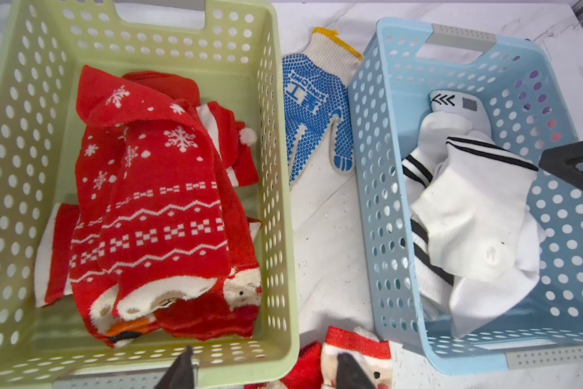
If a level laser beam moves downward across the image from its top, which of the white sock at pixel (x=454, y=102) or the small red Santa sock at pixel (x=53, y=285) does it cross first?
the white sock
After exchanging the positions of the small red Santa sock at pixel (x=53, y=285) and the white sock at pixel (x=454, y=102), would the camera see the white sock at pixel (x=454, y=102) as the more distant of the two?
no
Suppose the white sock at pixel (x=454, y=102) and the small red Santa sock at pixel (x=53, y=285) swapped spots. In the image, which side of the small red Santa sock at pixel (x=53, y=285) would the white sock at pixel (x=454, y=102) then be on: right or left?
left
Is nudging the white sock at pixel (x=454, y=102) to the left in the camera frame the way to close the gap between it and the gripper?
yes
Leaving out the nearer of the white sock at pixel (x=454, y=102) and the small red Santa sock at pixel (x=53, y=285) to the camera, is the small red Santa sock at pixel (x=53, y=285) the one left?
no
